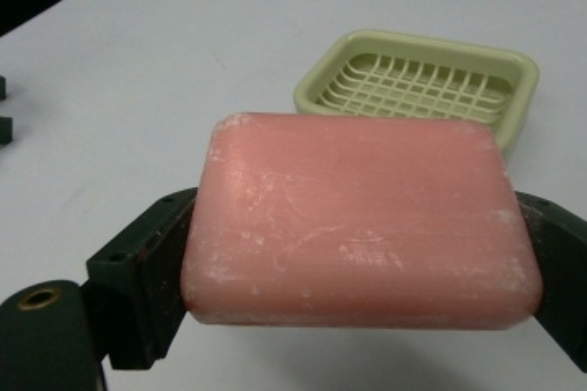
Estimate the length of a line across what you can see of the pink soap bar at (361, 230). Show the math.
Actual size ≈ 4.8 cm
Opposite edges: (360, 326), (364, 118)
Size in pixels = sqrt((364 - 360)^2 + (326 - 118)^2) = 208 px
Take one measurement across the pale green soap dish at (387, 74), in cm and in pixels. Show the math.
Actual size ≈ 12.1 cm
Opposite edges: (319, 63), (526, 106)
Size in pixels = sqrt((526 - 319)^2 + (106 - 63)^2) = 211 px
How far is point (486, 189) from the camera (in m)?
0.078
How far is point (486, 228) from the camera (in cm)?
7.3
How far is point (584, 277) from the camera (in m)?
0.068
